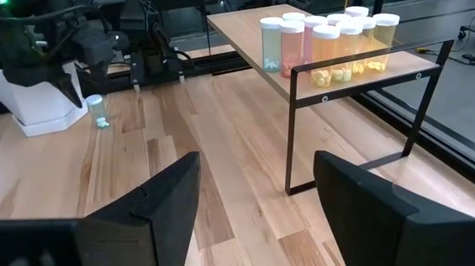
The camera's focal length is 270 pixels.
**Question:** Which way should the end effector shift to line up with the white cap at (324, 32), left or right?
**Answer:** right

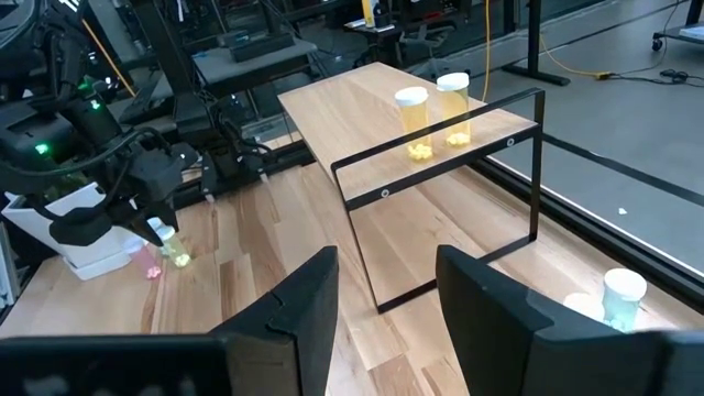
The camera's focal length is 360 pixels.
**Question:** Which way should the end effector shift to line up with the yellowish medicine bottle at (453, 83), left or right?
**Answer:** right

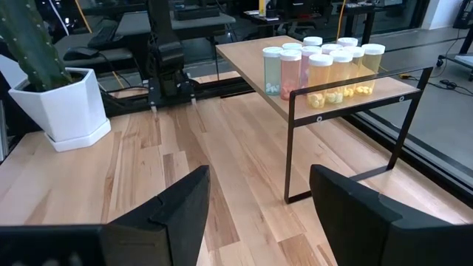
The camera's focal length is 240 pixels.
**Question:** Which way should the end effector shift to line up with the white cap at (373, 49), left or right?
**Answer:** right

